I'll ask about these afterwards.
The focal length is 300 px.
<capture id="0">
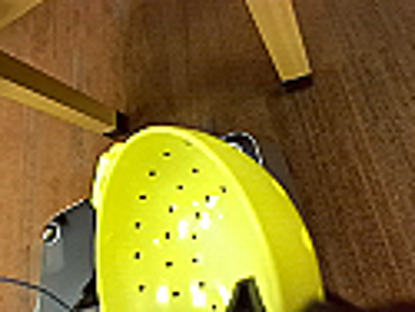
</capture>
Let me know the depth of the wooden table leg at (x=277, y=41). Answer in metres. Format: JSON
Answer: {"result_m": 0.646}
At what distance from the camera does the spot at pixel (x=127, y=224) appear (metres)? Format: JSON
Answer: {"result_m": 0.203}
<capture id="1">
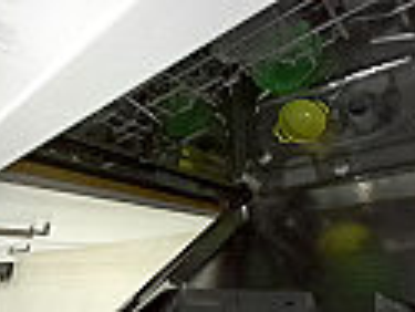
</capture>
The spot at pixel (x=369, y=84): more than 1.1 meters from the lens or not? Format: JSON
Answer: {"result": false}
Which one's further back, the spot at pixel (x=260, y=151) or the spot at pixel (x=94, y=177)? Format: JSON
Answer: {"result": "spot at pixel (x=260, y=151)"}
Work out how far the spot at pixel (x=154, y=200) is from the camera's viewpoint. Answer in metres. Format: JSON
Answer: {"result_m": 0.581}
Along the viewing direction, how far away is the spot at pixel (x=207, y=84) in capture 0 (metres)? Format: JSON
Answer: {"result_m": 0.996}
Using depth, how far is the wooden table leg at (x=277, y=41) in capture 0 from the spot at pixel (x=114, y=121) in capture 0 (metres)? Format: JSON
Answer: {"result_m": 0.654}
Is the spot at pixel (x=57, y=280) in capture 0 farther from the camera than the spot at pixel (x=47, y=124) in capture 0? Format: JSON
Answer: {"result": false}
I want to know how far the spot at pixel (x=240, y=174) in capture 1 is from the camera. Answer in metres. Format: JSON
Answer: {"result_m": 0.730}
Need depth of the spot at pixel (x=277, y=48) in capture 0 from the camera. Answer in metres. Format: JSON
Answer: {"result_m": 0.665}
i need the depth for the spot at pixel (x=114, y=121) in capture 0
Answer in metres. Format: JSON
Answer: {"result_m": 1.077}
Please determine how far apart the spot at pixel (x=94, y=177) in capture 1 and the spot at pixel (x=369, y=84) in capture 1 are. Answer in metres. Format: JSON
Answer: {"result_m": 0.572}
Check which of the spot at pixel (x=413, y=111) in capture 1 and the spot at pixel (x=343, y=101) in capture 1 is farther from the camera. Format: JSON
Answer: {"result": "spot at pixel (x=343, y=101) in capture 1"}
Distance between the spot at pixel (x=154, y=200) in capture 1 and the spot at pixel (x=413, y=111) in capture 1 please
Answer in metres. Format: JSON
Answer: {"result_m": 0.525}
